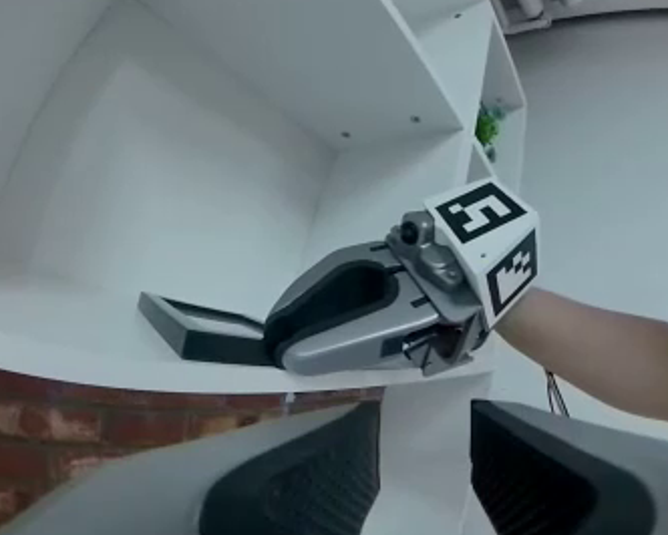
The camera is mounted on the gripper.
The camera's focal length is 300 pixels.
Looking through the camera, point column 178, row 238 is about 371 mm away.
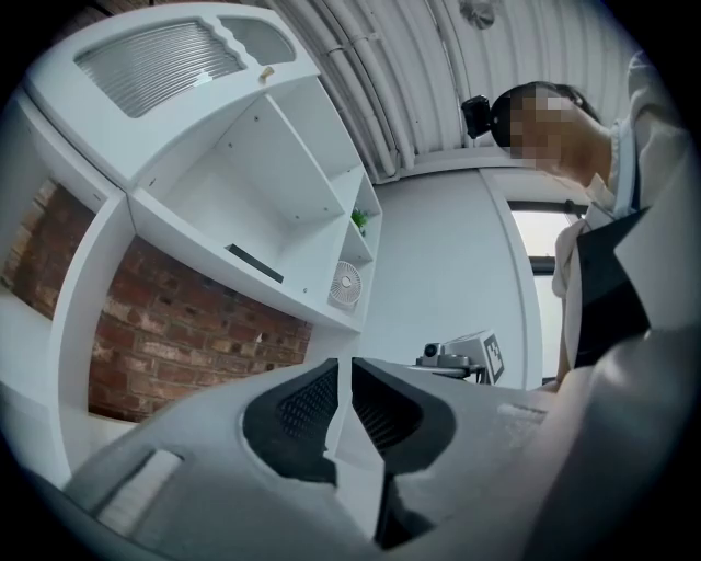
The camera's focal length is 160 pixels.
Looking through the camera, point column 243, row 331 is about 499 mm away.
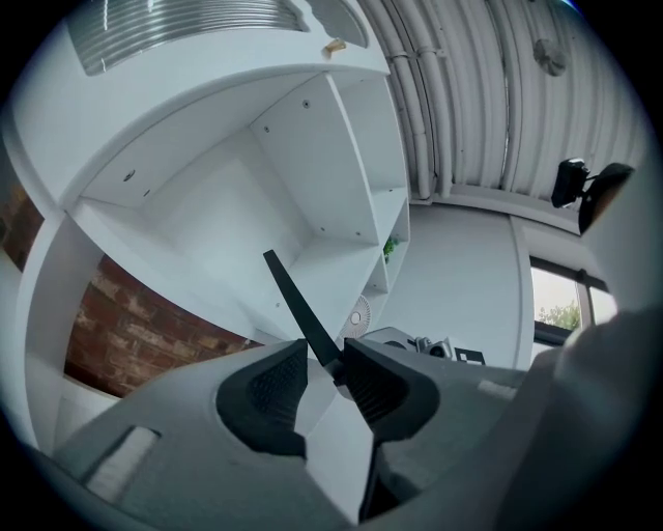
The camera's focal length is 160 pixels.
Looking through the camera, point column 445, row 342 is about 159 mm away.
